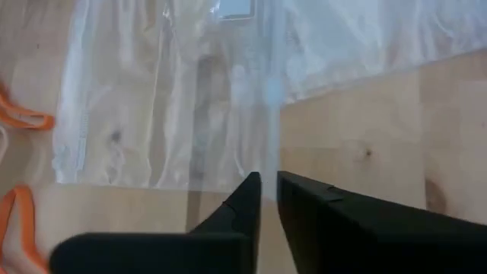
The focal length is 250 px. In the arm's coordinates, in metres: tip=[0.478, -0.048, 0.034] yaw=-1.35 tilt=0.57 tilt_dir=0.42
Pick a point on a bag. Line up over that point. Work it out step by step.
Bag: at (190, 91)
Where the gripper would land: (270, 181)
Error right in the image ≈ -0.049 m
Error up in the image ≈ 0.055 m
Image right, in the arm's axes = (cos(yaw), sin(yaw)) = (cos(-1.35), sin(-1.35)) = (0.219, -0.976)
Image up, in the arm's axes = (-sin(yaw), cos(yaw)) = (0.976, 0.219)
Move = error right · image right + error up · image up = -0.049 · (0.219, -0.976) + 0.055 · (0.976, 0.219) = (0.043, 0.060) m
Goal = tip + move = (0.478, -0.048) + (0.043, 0.060) = (0.521, 0.012) m
Length of the move = √(0.043² + 0.060²) = 0.074 m
Lined up before moving (within 0.02 m)? 0.074 ≥ 0.02, so no
